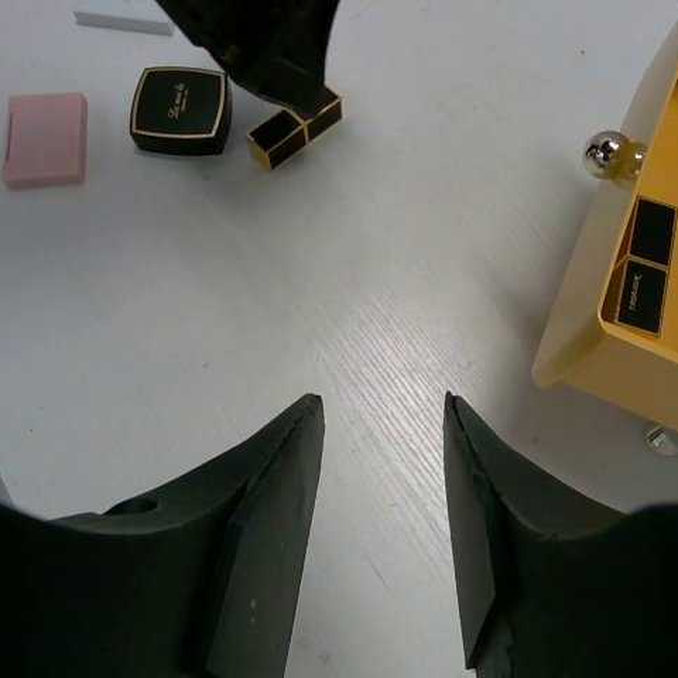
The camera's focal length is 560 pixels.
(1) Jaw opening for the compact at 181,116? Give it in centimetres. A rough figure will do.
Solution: 7 centimeters.
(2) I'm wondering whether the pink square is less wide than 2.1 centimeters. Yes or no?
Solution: No.
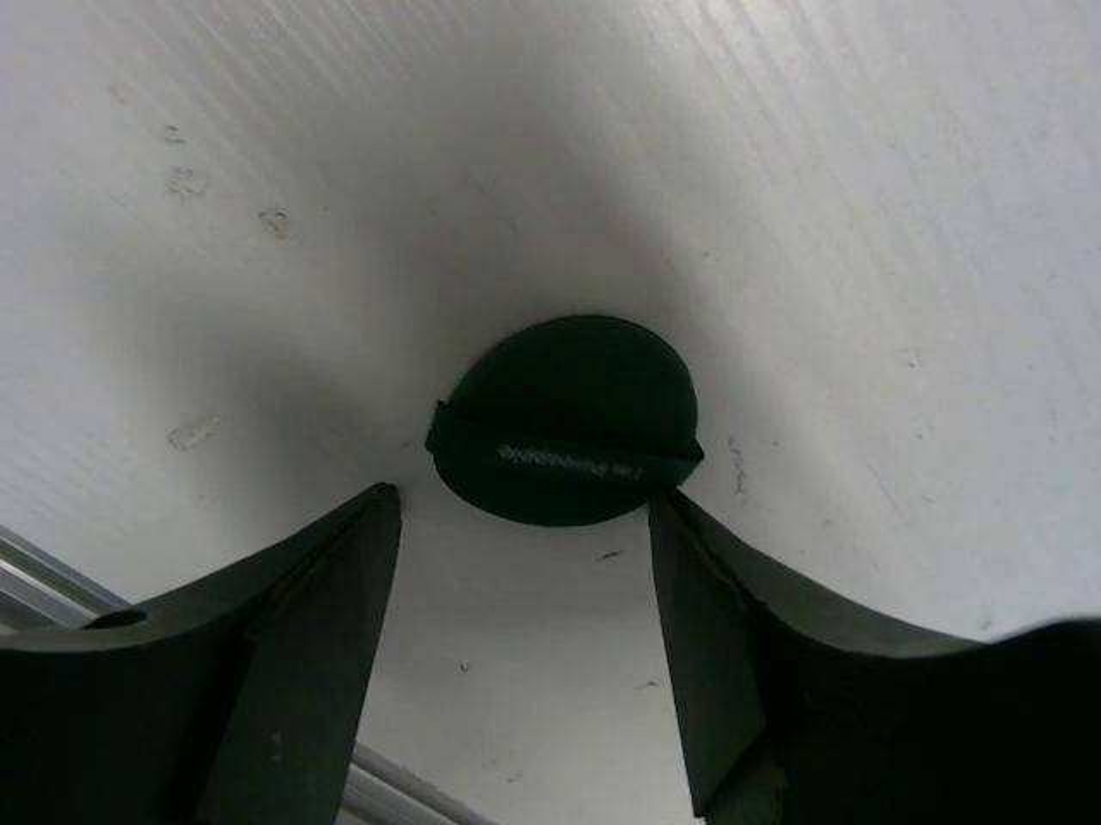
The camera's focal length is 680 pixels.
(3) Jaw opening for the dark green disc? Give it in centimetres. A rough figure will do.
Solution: 5 centimeters.
